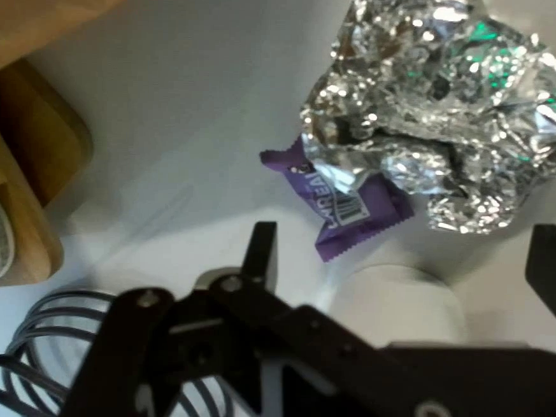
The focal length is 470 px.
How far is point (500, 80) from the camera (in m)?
0.17
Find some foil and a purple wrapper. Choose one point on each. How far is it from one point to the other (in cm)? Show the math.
Foil: pixel (445, 107), depth ≈ 17.1 cm
Purple wrapper: pixel (360, 214), depth ≈ 20.2 cm
Difference across the image ≈ 5.0 cm
Depth difference = 20.2 - 17.1 = 3.1 cm
Total distance = sqrt(difference across the image^2 + depth difference^2) = sqrt(5.0^2 + 3.1^2) = 5.9 cm
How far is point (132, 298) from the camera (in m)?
0.11
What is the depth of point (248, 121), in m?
0.22
